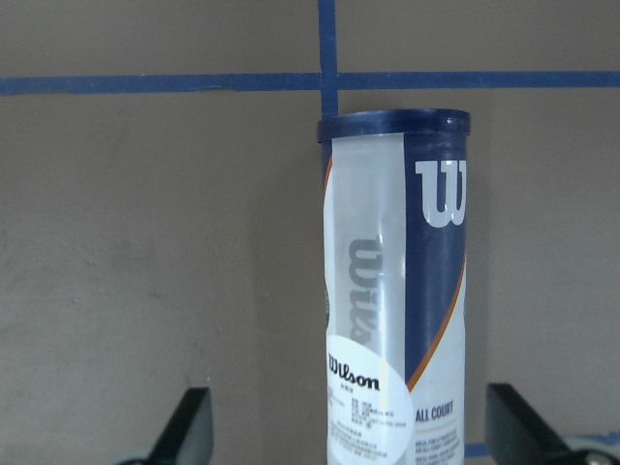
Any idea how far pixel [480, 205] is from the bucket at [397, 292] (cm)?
Around 10.9 cm.
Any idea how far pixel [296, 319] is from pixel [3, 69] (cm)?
Around 22.1 cm.
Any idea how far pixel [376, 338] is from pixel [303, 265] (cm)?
Around 7.9 cm.
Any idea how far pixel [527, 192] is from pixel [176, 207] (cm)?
Around 21.6 cm.
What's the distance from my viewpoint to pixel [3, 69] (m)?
Maybe 0.250 m.
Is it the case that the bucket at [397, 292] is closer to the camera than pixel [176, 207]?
Yes
